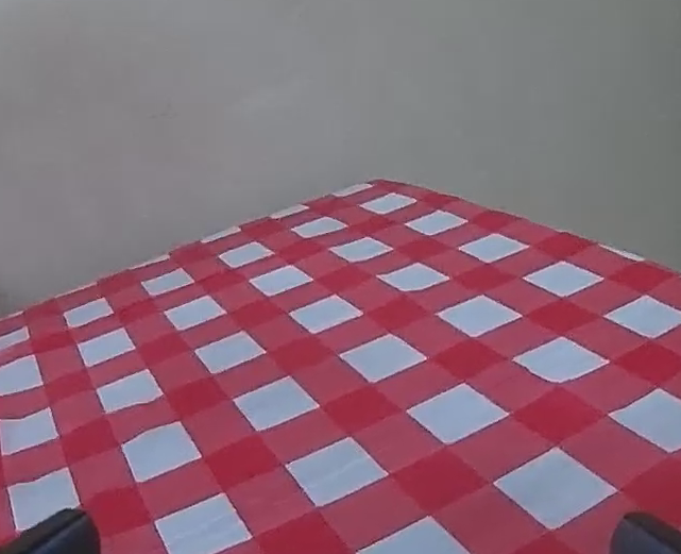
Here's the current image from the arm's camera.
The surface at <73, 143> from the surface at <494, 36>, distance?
approx. 37.0 cm

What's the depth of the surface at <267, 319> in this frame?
approx. 42.1 cm

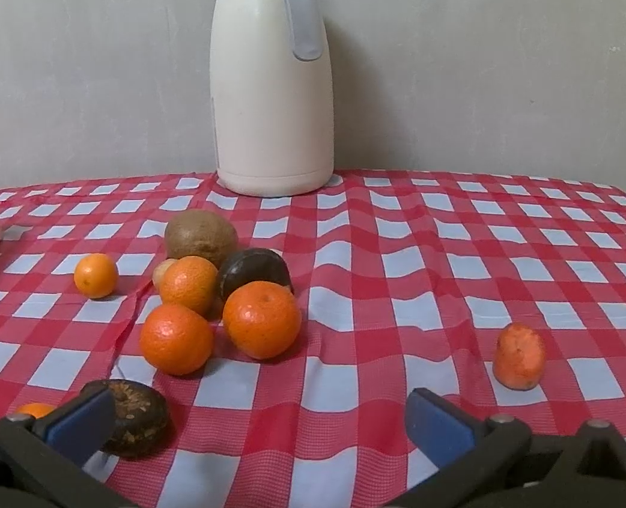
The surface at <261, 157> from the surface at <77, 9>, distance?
approx. 34.8 cm

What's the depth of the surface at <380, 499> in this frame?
approx. 15.1 cm

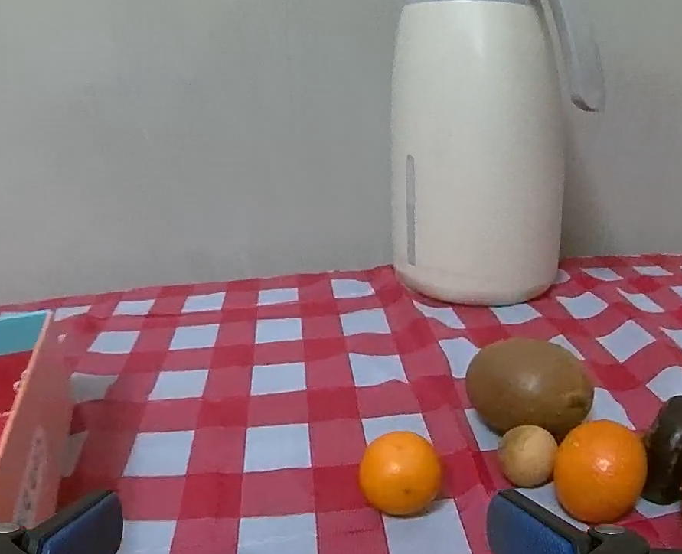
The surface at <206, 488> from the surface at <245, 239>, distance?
approx. 29.6 cm

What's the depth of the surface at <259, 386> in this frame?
approx. 29.8 cm

